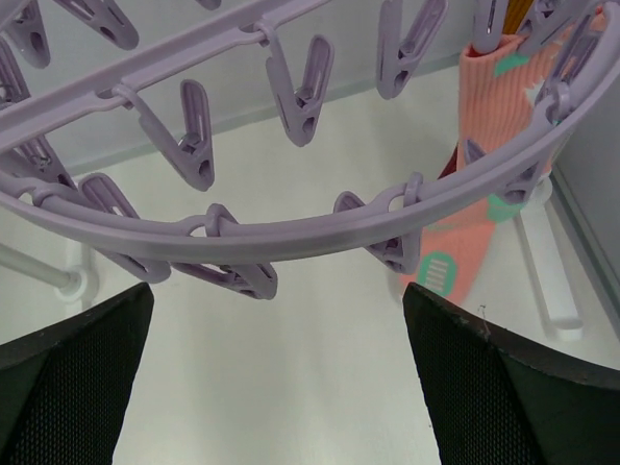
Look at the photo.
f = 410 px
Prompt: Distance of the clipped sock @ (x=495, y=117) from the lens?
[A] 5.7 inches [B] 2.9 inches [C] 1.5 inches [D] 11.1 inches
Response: [D]

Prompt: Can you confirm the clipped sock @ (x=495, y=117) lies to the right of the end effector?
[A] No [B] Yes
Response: [B]

